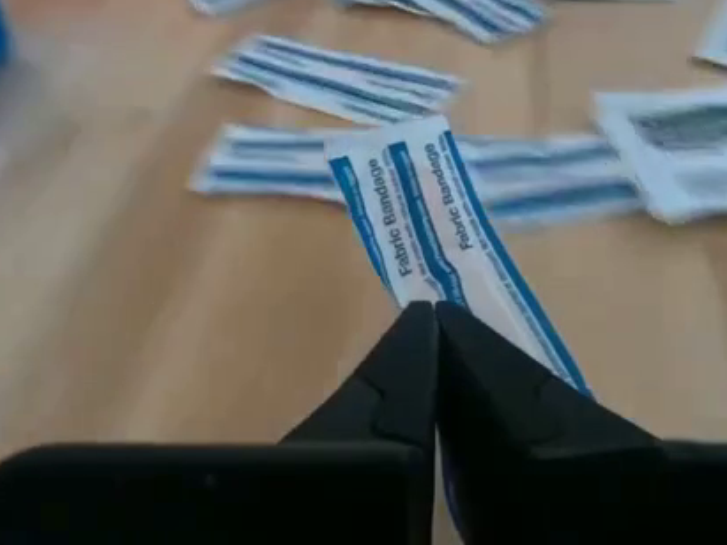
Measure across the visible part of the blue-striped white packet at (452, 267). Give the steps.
Actual span: about 3.2 cm
Endpoints: (395, 299), (501, 242)
Span in the image = sqrt((501 - 395)^2 + (299 - 242)^2) = 120 px
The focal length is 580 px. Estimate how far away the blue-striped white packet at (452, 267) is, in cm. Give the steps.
Distance from the camera = focal length * actual span / span in the image = 580 * 3.2 / 120 = 15.5 cm
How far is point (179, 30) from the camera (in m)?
0.24
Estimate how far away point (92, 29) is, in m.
0.25
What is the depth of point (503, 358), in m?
0.08
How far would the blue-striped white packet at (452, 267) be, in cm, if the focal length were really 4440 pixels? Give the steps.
Distance from the camera = focal length * actual span / span in the image = 4440 * 3.2 / 120 = 118.4 cm
